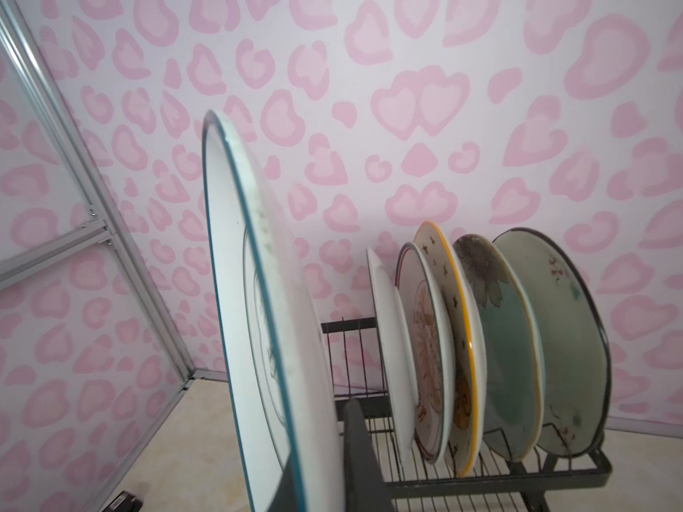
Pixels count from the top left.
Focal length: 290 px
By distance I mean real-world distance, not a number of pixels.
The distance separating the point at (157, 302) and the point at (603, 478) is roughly seven hundred sixty-two millimetres.
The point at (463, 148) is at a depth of three hundred ninety-two millimetres.
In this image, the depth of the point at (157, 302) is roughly six hundred forty-nine millimetres.
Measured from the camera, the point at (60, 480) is four hundred eighty-five millimetres away.
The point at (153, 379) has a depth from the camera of six hundred sixty-eight millimetres.
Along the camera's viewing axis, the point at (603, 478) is two hundred thirty millimetres out.
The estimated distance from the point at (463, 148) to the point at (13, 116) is six hundred ninety-four millimetres.
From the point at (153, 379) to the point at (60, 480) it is two hundred thirteen millimetres.
